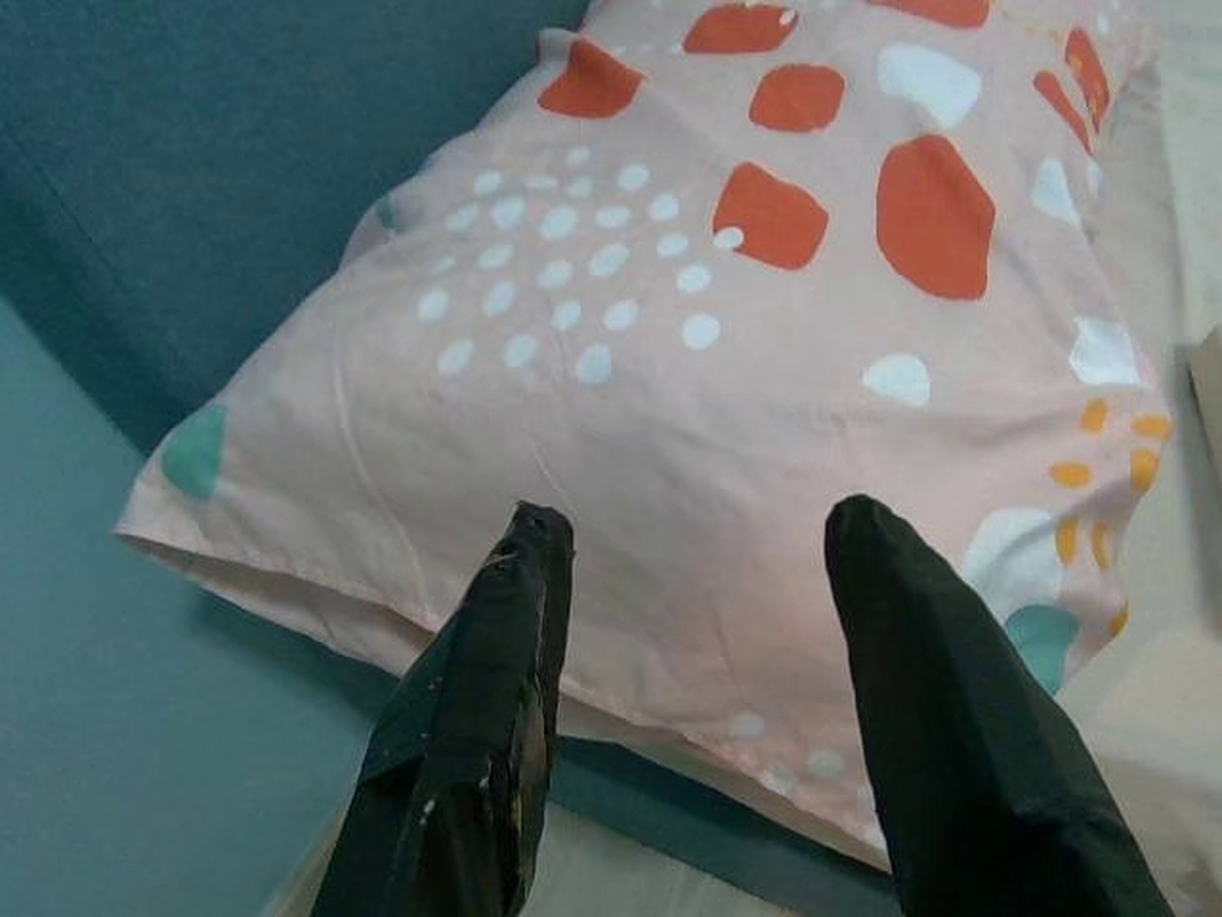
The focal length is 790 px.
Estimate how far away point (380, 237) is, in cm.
34.6
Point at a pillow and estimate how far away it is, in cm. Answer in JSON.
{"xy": [762, 344], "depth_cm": 25.9}
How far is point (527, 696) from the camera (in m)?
0.07
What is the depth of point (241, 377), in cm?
32.1
